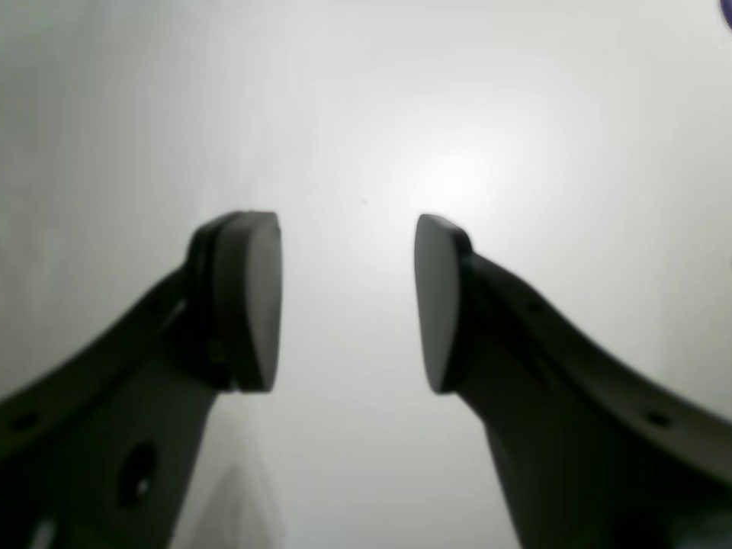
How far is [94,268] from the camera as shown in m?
0.18

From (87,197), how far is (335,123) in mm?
137

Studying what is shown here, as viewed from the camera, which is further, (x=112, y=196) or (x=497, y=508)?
(x=497, y=508)

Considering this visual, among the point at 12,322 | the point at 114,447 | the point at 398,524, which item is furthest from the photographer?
the point at 398,524

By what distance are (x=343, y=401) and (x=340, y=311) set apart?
50 millimetres

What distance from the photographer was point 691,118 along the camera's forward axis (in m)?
0.43

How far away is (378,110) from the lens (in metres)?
0.26

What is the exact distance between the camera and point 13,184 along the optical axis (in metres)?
0.17

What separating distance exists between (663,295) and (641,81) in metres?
0.20

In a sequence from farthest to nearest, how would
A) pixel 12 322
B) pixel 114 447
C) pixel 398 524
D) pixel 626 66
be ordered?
pixel 626 66, pixel 398 524, pixel 12 322, pixel 114 447

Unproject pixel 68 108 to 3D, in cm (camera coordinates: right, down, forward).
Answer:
(-13.8, -7.7, 18.6)

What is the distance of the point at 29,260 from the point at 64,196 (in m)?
0.03

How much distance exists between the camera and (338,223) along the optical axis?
0.24 meters

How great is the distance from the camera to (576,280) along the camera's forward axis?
0.33 metres

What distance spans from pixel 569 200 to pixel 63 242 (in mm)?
333

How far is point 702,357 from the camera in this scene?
39.2cm

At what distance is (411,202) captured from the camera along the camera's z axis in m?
0.27

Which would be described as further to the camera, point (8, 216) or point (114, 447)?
point (8, 216)

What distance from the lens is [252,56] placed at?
0.23 m

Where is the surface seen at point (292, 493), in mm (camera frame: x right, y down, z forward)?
(-38, 113, 213)

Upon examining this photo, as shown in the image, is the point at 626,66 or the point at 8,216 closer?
the point at 8,216

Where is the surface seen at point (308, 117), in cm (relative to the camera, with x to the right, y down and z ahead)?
(-3.4, -9.1, 24.0)

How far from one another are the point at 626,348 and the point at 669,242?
0.12 metres
